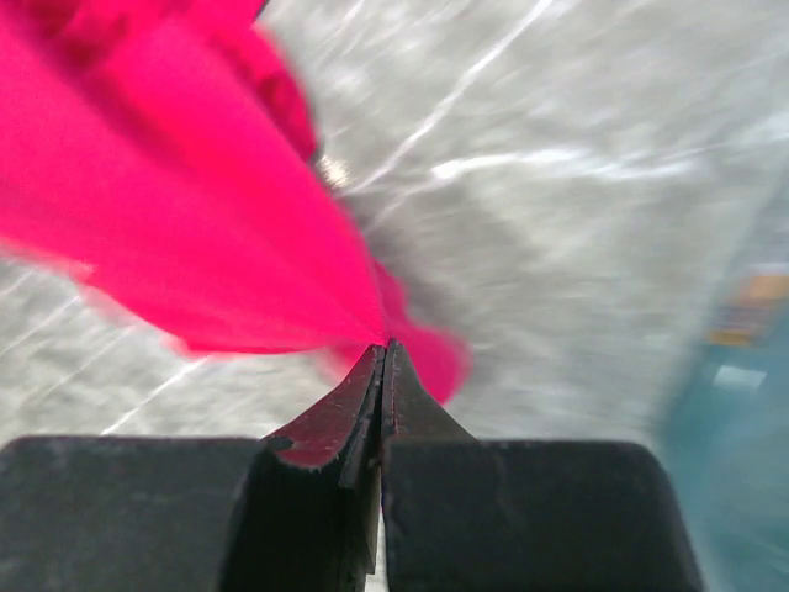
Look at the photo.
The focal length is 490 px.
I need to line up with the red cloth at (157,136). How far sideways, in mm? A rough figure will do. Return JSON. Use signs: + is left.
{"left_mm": 133}
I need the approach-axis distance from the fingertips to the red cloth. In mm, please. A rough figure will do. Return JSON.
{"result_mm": 154}
